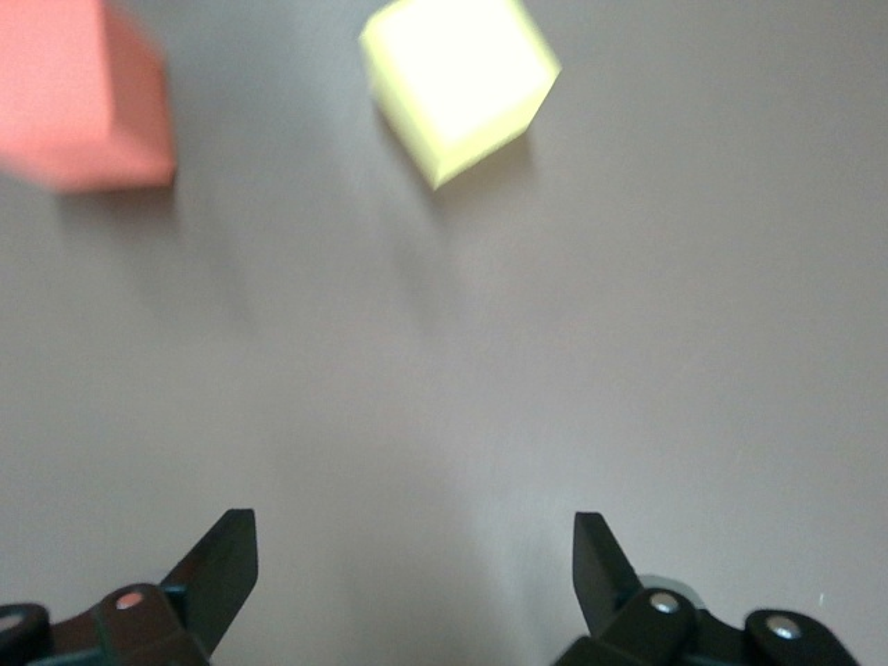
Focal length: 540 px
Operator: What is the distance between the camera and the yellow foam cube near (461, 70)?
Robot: 9 in.
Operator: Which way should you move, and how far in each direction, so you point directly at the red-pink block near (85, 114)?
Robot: Left: 5 in and up: 6 in.
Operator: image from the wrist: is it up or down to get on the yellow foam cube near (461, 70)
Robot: Up.
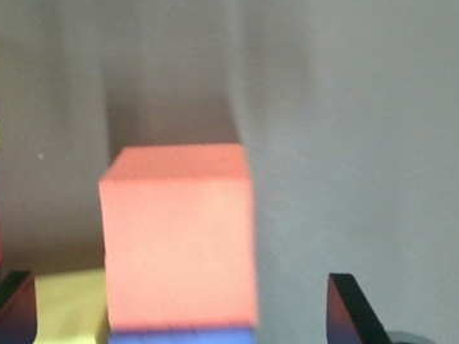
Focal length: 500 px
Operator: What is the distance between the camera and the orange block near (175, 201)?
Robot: 7 in.
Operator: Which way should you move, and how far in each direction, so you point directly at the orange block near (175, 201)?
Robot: Left: 0 in and up: 1 in.
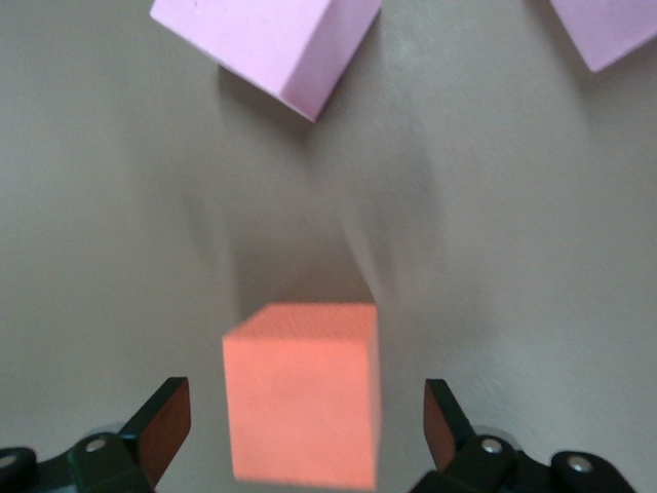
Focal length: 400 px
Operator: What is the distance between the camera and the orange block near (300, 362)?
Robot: 6 in.
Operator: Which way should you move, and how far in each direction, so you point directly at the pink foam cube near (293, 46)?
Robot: Left: 0 in and up: 5 in.
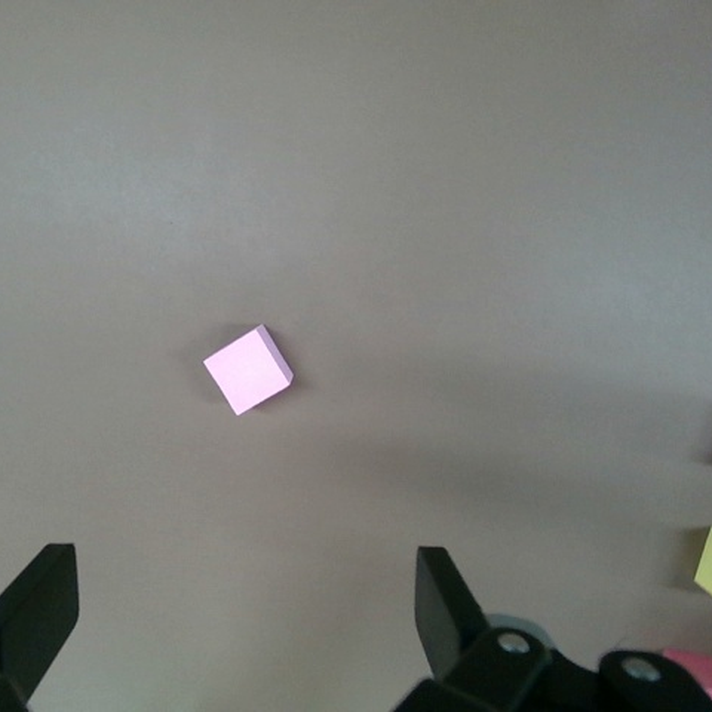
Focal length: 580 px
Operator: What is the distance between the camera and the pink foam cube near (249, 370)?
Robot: 21 in.
